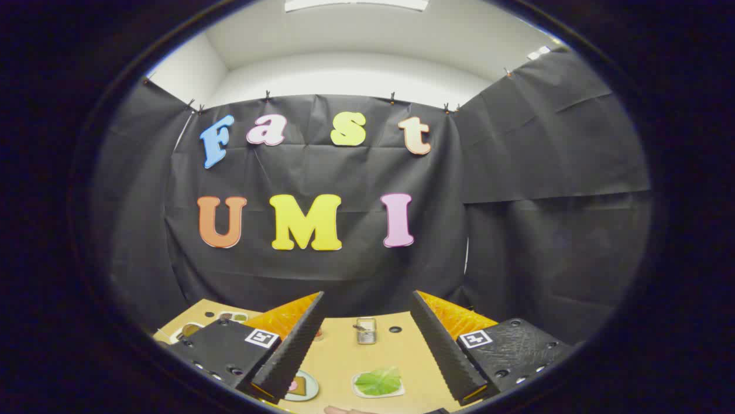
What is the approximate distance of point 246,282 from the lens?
0.761 metres

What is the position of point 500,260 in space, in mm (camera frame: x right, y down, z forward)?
(632, 290, 700)

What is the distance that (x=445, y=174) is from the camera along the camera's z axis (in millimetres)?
1005

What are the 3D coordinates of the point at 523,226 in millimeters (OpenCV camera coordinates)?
(667, 95, 594)

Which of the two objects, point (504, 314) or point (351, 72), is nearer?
point (504, 314)

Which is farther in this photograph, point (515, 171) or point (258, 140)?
point (258, 140)

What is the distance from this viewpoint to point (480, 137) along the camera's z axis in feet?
2.779

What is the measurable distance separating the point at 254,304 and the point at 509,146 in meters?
1.583

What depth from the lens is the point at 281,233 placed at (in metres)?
0.858

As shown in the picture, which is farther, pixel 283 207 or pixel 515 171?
pixel 283 207

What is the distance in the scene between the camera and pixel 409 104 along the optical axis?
106.5cm

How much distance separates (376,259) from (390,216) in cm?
25.9

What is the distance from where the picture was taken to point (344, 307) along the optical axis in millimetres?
859

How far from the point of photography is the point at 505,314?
55.5cm

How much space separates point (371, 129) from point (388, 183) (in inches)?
15.30

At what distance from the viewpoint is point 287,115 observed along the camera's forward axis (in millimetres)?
919

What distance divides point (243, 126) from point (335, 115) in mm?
573
